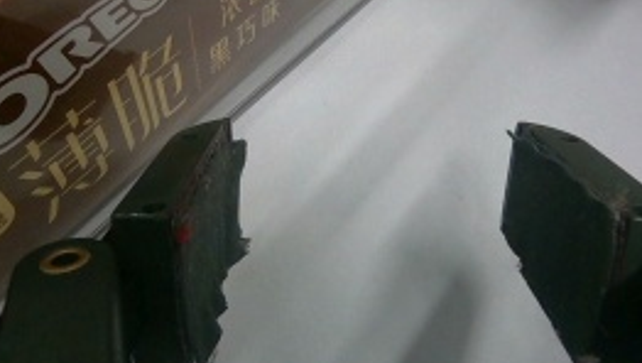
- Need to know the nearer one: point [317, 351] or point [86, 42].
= point [86, 42]
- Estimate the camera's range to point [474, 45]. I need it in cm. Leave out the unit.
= 15.6
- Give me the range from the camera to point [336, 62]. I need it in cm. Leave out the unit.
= 14.8
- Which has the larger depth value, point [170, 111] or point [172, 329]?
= point [170, 111]
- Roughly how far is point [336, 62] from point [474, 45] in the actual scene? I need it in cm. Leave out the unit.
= 4.2
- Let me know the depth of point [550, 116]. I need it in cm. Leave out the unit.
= 14.4
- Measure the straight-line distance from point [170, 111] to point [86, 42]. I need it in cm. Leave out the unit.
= 3.0
